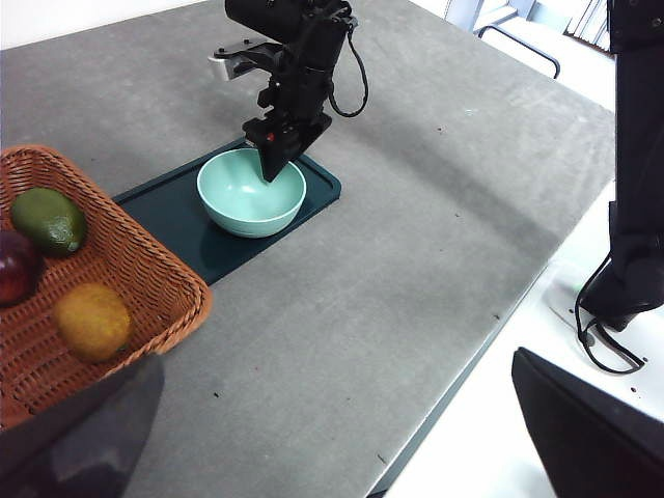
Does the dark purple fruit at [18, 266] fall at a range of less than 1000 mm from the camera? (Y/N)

Y

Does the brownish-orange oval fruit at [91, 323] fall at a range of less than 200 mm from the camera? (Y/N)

N

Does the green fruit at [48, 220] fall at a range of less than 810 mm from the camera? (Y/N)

Y

